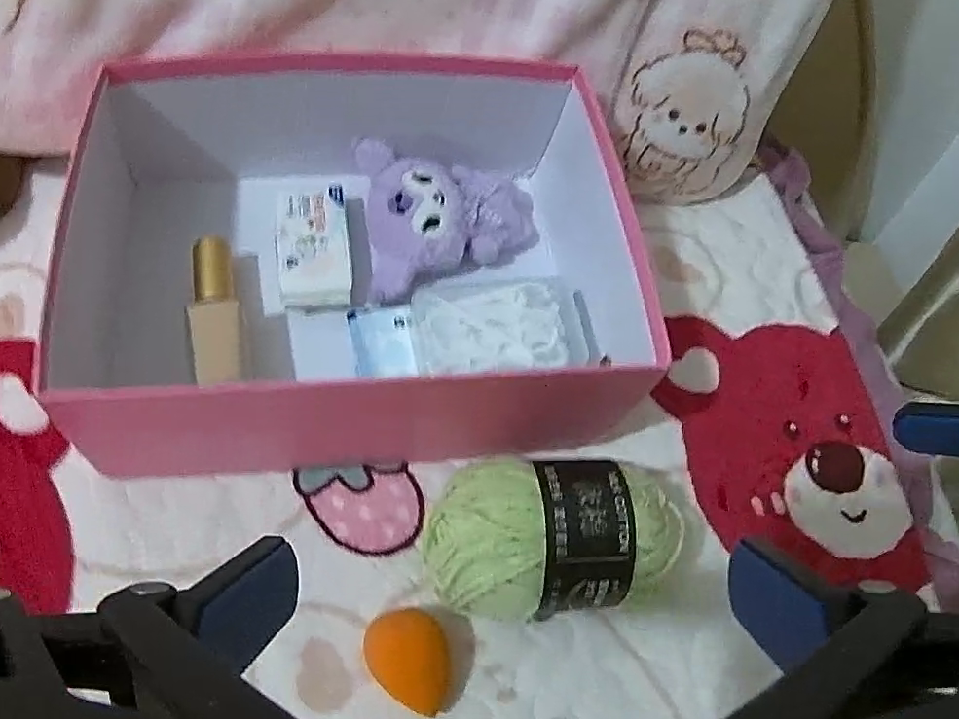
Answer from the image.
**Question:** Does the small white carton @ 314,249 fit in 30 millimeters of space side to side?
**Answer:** nope

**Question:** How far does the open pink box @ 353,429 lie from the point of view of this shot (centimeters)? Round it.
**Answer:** 33 centimeters

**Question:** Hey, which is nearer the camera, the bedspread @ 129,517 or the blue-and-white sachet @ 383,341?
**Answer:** the bedspread

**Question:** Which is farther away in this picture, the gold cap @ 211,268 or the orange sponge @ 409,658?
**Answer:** the gold cap

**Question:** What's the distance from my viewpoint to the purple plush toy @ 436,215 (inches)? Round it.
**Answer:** 16 inches

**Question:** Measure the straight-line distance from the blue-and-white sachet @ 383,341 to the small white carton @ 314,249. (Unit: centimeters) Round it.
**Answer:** 7 centimeters

